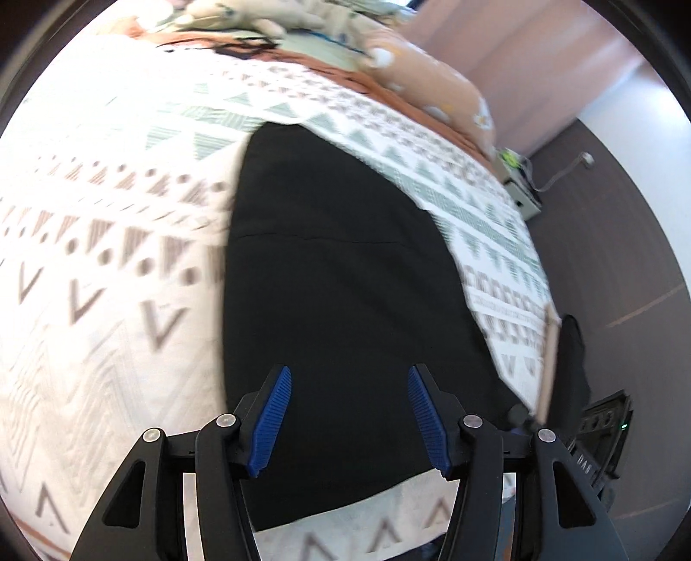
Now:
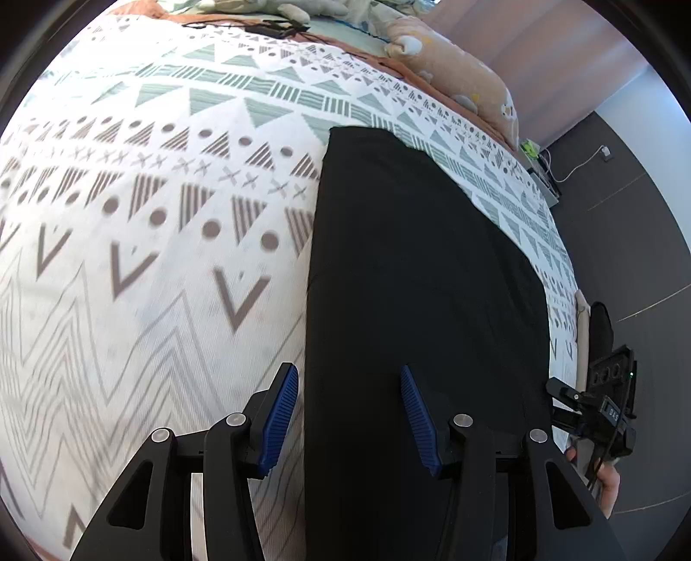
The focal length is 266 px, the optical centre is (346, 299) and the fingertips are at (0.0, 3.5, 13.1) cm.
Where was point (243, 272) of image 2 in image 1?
[168, 303]
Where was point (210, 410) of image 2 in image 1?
[137, 415]
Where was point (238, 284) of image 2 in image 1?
[163, 313]
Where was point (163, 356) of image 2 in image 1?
[106, 371]
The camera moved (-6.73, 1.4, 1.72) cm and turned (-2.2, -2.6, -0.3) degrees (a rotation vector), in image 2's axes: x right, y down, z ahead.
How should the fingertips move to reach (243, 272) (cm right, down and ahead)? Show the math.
Same point in image 1: (168, 303)
Lens distortion: too large to triangulate
Estimated depth ≈ 16.7 cm
Right of the camera ≈ -6.9 cm
Down from the camera ≈ -1.8 cm
Offset = (right, down, depth) - fingertips = (-6.9, -1.8, 16.7) - (0.0, 3.5, 13.1) = (-6.9, -5.3, 3.6) cm
Is that point where the fingertips would close? no
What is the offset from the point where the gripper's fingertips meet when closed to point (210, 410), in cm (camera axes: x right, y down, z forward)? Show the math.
Same point in image 1: (137, 415)
Lens distortion: too large to triangulate
Estimated depth ≈ 12.4 cm
Right of the camera ≈ -7.6 cm
Down from the camera ≈ 6.2 cm
Offset = (right, down, depth) - fingertips = (-7.6, 6.2, 12.4) - (0.0, 3.5, 13.1) = (-7.6, 2.7, -0.7) cm
Is that point where the fingertips would close? no
